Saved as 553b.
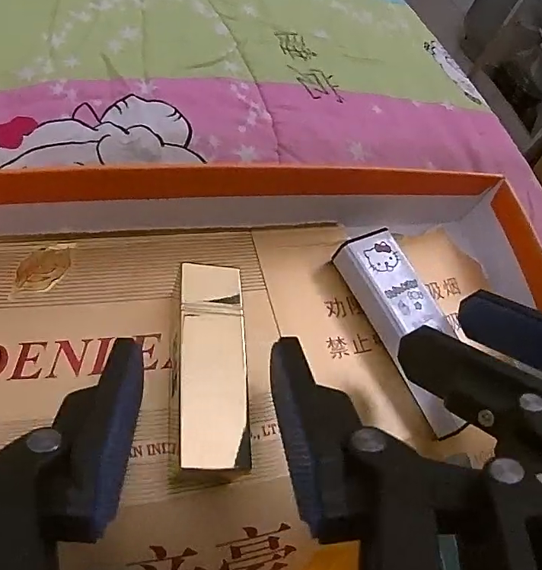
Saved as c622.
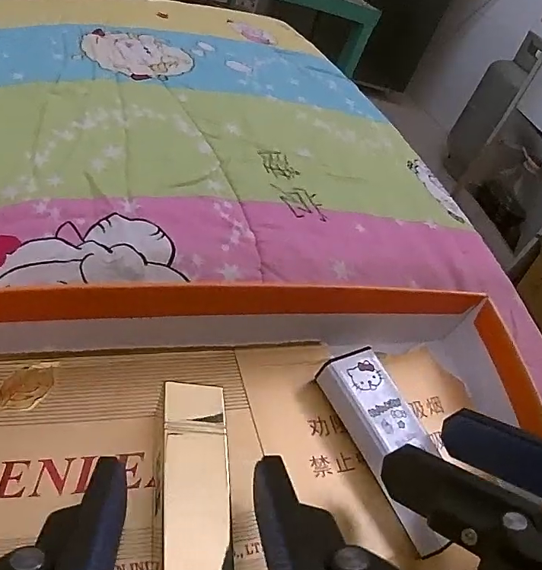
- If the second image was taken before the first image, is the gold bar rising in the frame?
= yes
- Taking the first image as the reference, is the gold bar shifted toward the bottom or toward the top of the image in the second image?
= toward the bottom
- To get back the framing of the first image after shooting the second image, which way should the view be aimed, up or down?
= down
